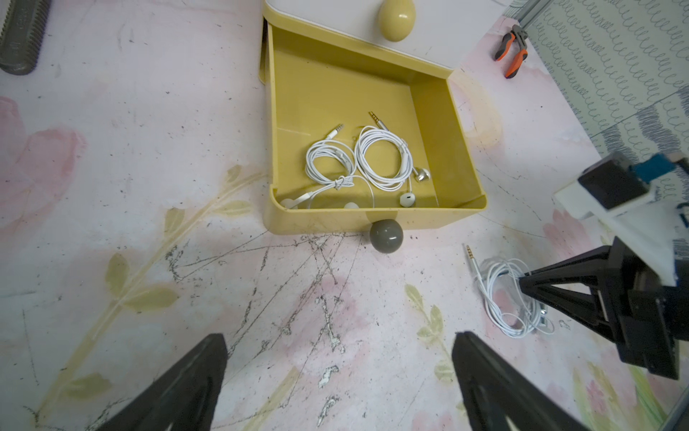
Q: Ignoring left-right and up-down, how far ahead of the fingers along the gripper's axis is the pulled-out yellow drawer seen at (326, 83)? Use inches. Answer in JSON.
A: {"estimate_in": 9.8}
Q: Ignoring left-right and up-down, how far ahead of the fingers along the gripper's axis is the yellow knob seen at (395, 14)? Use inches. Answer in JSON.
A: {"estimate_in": 6.3}
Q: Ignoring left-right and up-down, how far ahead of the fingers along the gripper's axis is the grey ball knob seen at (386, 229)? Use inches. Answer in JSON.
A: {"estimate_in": 4.3}
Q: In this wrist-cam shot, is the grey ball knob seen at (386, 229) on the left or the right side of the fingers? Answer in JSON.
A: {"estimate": "right"}
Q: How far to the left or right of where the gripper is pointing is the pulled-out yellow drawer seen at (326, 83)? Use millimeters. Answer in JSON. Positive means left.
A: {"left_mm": 15}
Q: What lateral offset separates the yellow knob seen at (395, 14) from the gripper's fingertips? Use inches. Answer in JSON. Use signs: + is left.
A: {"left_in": -1.7}
